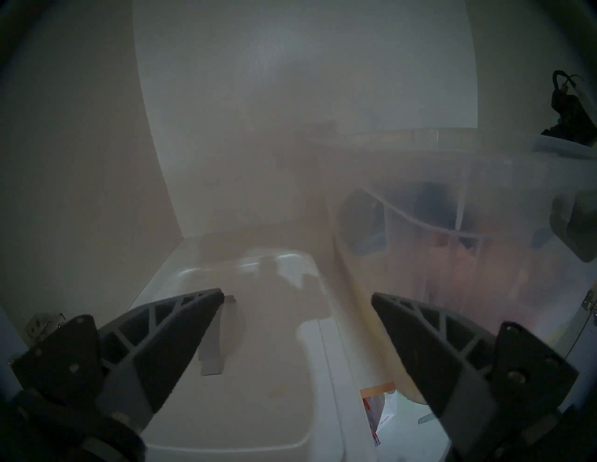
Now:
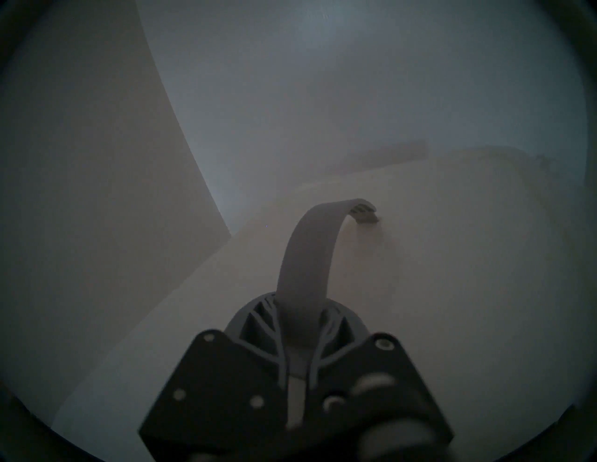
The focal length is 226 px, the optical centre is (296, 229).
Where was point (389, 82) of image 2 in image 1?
[307, 76]
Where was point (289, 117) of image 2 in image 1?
[232, 92]
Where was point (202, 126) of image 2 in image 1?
[160, 92]
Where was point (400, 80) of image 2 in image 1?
[315, 75]
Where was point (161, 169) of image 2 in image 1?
[123, 112]
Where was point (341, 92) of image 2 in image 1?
[272, 79]
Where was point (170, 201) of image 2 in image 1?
[124, 139]
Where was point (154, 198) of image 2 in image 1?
[114, 129]
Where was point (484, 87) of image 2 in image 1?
[376, 84]
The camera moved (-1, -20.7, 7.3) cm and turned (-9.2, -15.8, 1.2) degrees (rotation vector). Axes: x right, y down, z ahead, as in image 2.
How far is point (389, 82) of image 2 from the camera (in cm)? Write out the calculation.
Same point in image 1: (307, 76)
Lens distortion: too large to triangulate
Depth ~ 37.1 cm
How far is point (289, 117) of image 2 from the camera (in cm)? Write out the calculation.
Same point in image 1: (232, 92)
Lens distortion: too large to triangulate
Depth ~ 42.4 cm
